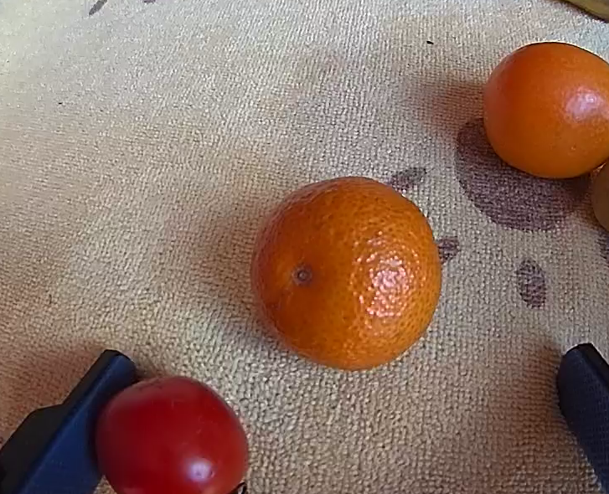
Q1. Tell me: pixel (271,403) or pixel (167,105), which is nearer the camera? Tell me briefly.
A1. Pixel (271,403).

Q2. Measure the straight-line distance from pixel (167,105) to pixel (271,403). [centimetres] Tell me briefly.
A2. The distance is about 10.4 centimetres.

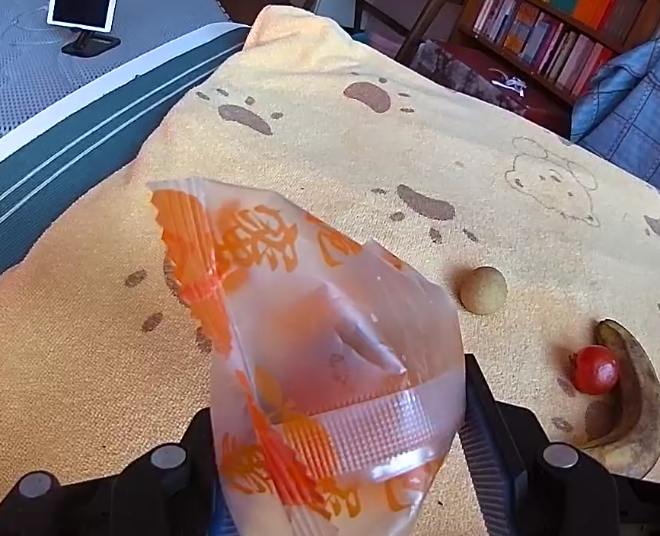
Q3. Tell me: pixel (279,145) or pixel (311,342), which is nearer the camera? Tell me briefly.
A3. Pixel (311,342).

Q4. Measure the straight-line distance from pixel (573,56) to pixel (198,258). [centimetres] Tell me briefly.
A4. The distance is about 177.4 centimetres.

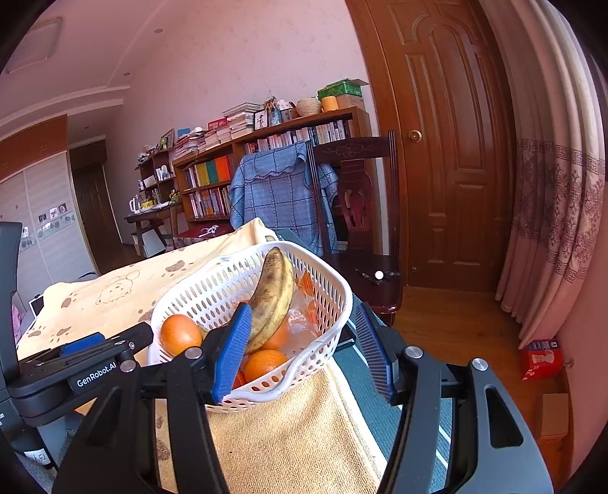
Q5. Tell me: pixel (116,148) or pixel (385,210), which is nearer the camera? Tell me briefly.
A5. Pixel (385,210).

Q6. Measure the straight-line distance from pixel (358,184) to pixel (239,275). [centimetres] Tell me briefly.
A6. The distance is about 84.4 centimetres.

